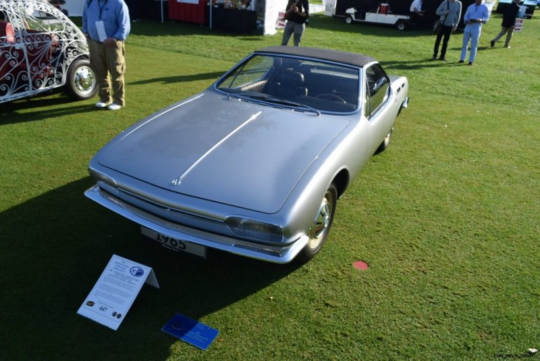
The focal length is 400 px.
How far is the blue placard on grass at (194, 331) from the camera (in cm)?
265.6
